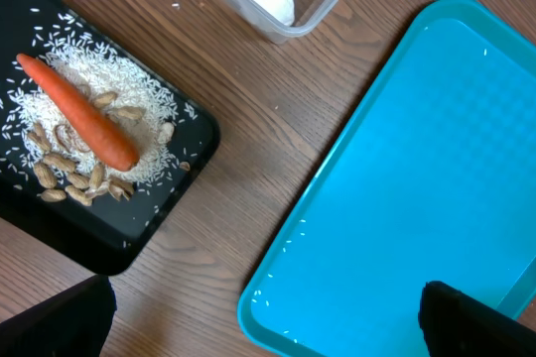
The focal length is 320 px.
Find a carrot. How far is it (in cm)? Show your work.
Pixel: (111, 145)
Edge pixels: (20, 54), (132, 166)
Size in the image = sqrt((132 - 20)^2 + (166 - 54)^2) = 158 px
True size: about 13.8 cm
Depth = focal length * true size / size in the image = 320 * 13.8 / 158 = 27.9 cm
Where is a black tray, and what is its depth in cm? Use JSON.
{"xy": [100, 234], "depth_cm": 32.8}
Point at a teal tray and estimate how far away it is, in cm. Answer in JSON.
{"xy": [442, 198], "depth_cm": 35.2}
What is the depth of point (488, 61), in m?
0.325
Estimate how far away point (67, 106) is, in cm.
27.8
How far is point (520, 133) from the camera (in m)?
0.343
